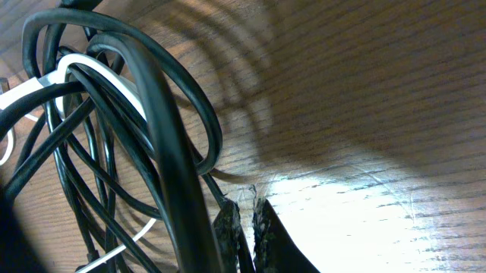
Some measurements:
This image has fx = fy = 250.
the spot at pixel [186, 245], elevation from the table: 0.07 metres
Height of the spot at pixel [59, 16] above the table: 0.03 metres
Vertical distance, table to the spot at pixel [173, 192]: 0.07 metres
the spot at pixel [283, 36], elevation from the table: 0.00 metres
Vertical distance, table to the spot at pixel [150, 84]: 0.06 metres
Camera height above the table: 0.11 metres
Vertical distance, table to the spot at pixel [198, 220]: 0.07 metres
